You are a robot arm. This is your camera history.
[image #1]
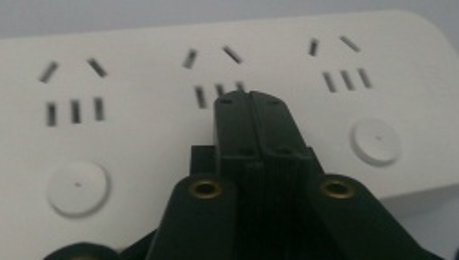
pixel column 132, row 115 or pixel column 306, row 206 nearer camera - pixel column 306, row 206
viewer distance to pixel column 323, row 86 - 126 mm
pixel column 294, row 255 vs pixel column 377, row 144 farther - pixel column 377, row 144
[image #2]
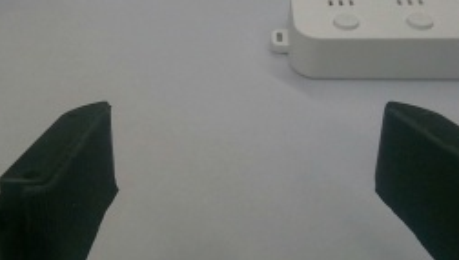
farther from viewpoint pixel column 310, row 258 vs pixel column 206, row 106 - pixel column 206, row 106
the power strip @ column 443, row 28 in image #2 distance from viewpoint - 228 mm
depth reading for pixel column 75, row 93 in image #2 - 247 mm
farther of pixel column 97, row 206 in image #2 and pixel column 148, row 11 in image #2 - pixel column 148, row 11 in image #2
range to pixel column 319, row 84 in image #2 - 247 mm
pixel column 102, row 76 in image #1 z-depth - 113 mm
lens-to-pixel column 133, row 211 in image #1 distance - 98 mm
